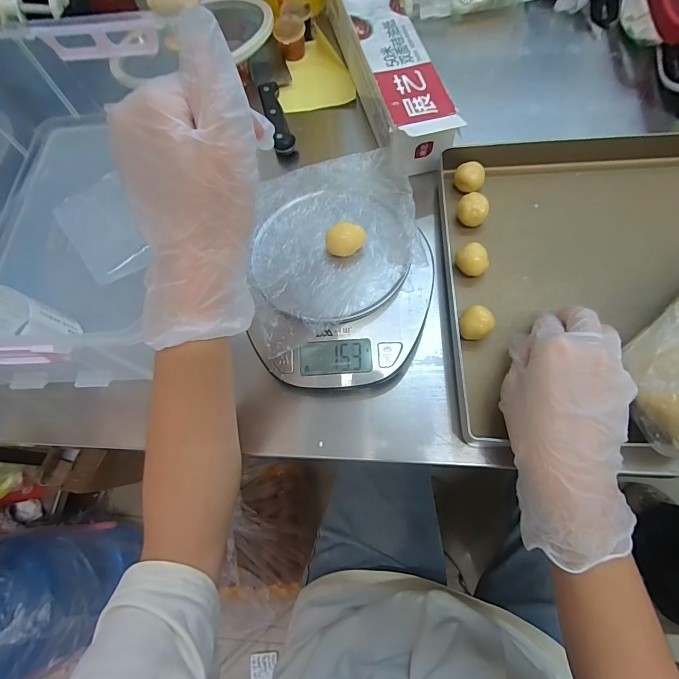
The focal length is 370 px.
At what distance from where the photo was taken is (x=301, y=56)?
0.485m

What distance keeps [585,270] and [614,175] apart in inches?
4.77

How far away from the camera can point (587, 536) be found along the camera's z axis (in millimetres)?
203

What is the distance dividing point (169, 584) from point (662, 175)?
55.4 cm

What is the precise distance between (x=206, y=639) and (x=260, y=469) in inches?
26.99

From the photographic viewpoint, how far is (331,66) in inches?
18.66

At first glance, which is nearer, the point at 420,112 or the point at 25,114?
the point at 420,112

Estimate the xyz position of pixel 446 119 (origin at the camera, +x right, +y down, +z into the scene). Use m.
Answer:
(0.096, -0.197, 0.334)

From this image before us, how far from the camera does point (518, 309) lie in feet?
1.030

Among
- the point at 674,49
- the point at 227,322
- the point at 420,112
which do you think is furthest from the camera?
the point at 674,49

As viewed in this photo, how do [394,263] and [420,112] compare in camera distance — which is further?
[420,112]

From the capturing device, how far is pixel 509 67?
0.447m

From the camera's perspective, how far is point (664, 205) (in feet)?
1.119

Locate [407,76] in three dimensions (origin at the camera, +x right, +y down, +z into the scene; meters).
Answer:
(0.066, -0.255, 0.367)

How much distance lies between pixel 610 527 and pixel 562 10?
0.598m

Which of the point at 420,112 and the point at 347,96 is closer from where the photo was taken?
the point at 420,112

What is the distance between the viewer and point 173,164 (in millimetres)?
176

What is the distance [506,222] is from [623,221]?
10.8cm

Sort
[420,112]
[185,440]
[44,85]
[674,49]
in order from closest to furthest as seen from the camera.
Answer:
1. [185,440]
2. [420,112]
3. [674,49]
4. [44,85]

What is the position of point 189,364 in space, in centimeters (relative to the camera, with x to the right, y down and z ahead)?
(-8.8, 1.5, 22.0)

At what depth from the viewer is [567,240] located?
0.338 m

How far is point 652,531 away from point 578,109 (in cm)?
96.0

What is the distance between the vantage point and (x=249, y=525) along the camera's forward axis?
0.781 m
